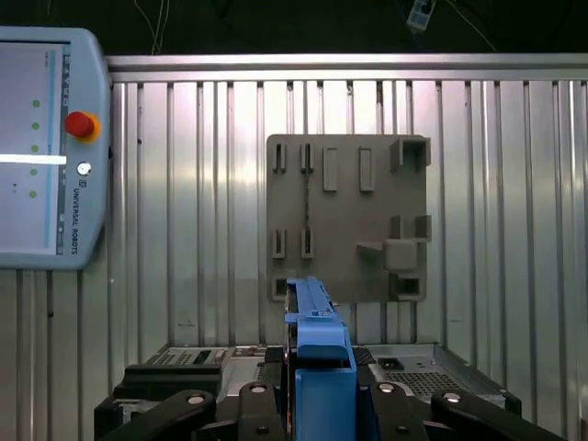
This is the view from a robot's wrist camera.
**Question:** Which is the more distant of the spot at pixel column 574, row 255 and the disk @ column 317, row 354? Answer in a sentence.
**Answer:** Comparing how far the spot at pixel column 574, row 255 and the disk @ column 317, row 354 are from the camera, the farther is the spot at pixel column 574, row 255.

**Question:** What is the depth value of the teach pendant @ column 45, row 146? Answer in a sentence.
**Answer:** Relative to the camera, the teach pendant @ column 45, row 146 sits at a depth of 17.5 inches.

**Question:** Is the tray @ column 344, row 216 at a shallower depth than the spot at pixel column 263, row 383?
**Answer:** No

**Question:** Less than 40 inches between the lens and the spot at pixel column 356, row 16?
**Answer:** No

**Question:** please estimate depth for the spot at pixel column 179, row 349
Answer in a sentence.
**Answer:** The spot at pixel column 179, row 349 lies at roughly 17.9 inches from the camera.

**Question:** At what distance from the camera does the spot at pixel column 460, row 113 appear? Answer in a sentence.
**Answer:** The camera is separated from the spot at pixel column 460, row 113 by 19.2 inches.

